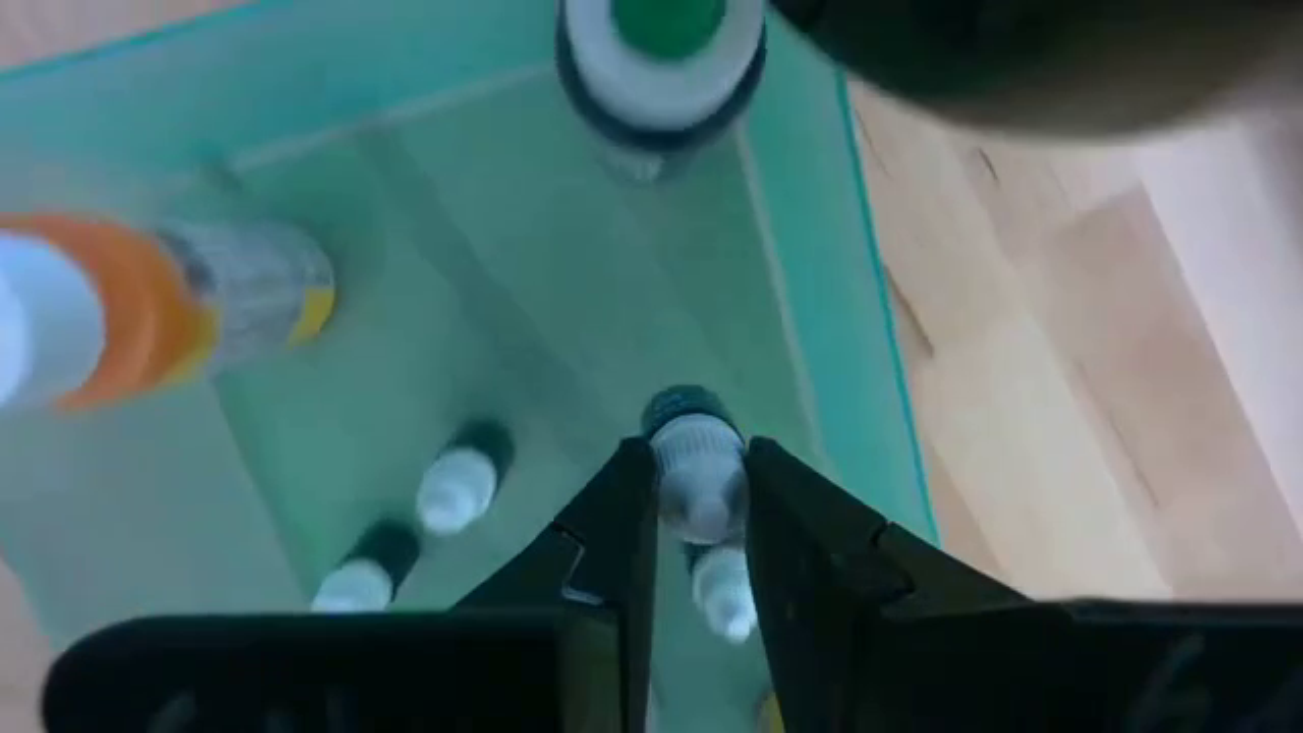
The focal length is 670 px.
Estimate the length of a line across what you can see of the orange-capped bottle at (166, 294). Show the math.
True span ≈ 3.1 cm
Edges: (166, 227), (166, 383)
Span in pixels = 383 - 227 = 156 px
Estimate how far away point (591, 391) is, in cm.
19.8
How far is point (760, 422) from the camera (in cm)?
20.0
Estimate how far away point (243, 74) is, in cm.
18.0
